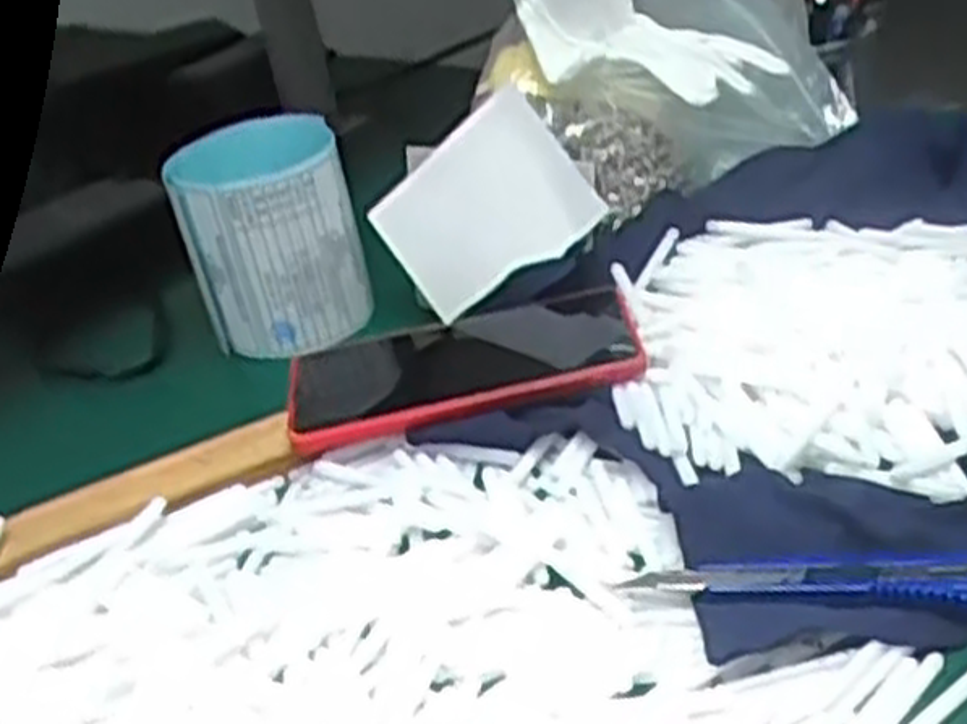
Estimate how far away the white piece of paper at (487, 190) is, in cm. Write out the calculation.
Endpoints: (401, 267), (561, 145)
Physical span: about 10.6 cm
Span in the image = sqrt((561 - 401)^2 + (267 - 145)^2) = 201 px
Focal length: about 1230 px
Depth = focal length * physical span / span in the image = 1230 * 10.6 / 201 = 64.9 cm
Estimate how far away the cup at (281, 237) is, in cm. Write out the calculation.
Endpoints: (239, 121), (300, 355)
Physical span: about 13.1 cm
Span in the image = sqrt((300 - 239)^2 + (355 - 121)^2) = 242 px
Depth = focal length * physical span / span in the image = 1230 * 13.1 / 242 = 66.6 cm
